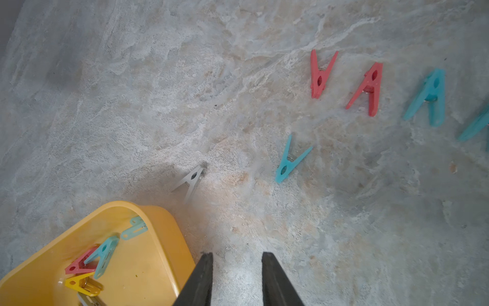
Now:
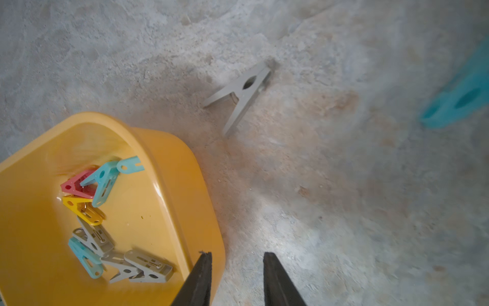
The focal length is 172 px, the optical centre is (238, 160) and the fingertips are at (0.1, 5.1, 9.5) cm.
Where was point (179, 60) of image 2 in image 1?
[155, 167]
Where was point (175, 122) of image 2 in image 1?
[154, 203]
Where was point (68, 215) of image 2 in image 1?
[67, 296]
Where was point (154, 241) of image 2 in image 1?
[146, 294]
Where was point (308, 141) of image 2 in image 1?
[230, 199]
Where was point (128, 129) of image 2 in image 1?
[137, 206]
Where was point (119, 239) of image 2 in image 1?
[114, 304]
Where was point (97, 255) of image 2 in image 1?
out of view
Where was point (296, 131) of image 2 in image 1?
[224, 195]
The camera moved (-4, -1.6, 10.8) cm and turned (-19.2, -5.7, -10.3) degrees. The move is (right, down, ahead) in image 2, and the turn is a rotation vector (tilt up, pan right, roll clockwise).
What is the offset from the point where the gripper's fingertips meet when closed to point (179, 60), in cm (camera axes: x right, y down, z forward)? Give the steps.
Match in image 1: (155, 167)
Lens distortion: small, but non-square pixels can throw off triangulation
Estimated depth ≈ 15.1 cm
Right of the camera ≈ -5.2 cm
Down from the camera ≈ -8.2 cm
Offset = (right, down, depth) - fingertips = (-5.2, -8.2, 15.1) - (0.1, 5.1, 9.5) = (-5.3, -13.3, 5.6) cm
Between the fingers? no
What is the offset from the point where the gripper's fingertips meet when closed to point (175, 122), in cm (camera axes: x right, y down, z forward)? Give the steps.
Match in image 1: (154, 203)
Lens distortion: small
Without the rotation = (154, 203) rotated by (19.2, 5.7, 10.3) degrees = (174, 131)
Parallax in y = 131 - 122 = 9 px, too small to triangulate
Estimated depth ≈ 16.0 cm
Right of the camera ≈ -5.8 cm
Down from the camera ≈ -3.3 cm
Offset = (right, down, depth) - fingertips = (-5.8, -3.3, 16.0) - (0.1, 5.1, 9.5) = (-5.9, -8.4, 6.5) cm
Between the fingers? no
